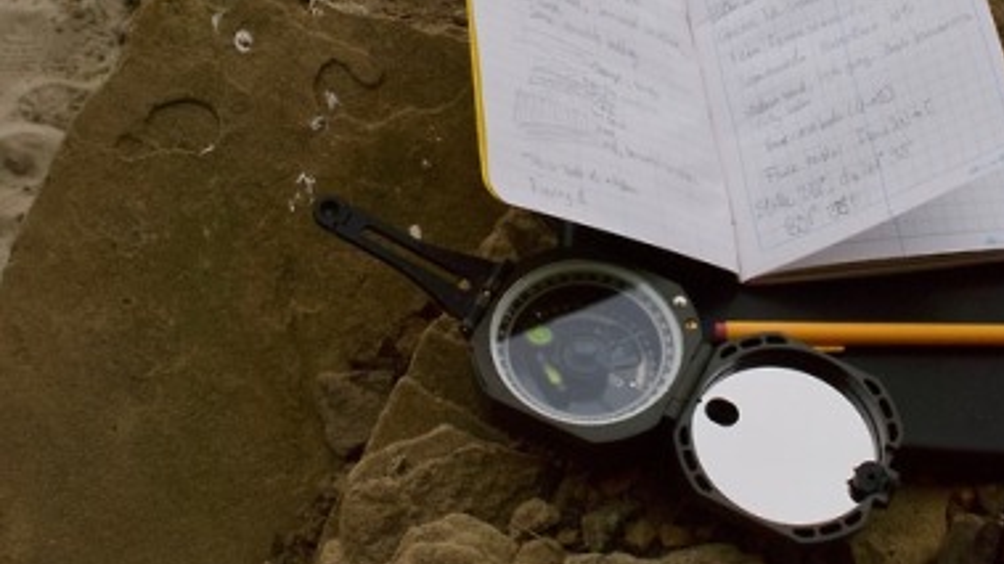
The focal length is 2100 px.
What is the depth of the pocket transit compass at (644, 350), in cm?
64.9
